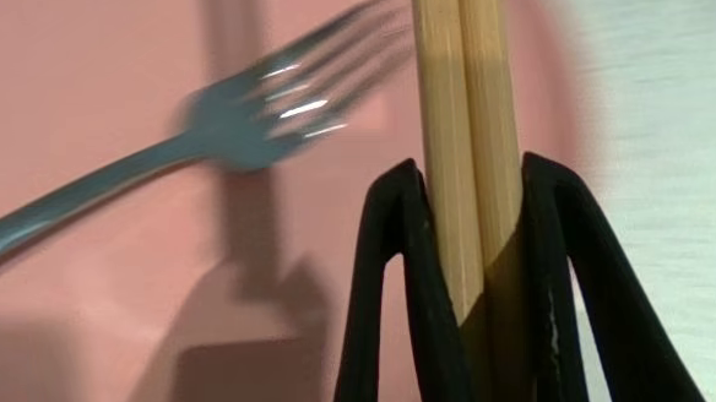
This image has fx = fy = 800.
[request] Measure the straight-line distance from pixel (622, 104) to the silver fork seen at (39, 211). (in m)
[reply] 0.167
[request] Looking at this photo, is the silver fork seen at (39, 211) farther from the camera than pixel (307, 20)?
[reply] no
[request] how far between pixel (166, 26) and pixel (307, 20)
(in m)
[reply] 0.037
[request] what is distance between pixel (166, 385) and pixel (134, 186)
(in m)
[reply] 0.049
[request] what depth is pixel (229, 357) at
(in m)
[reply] 0.188
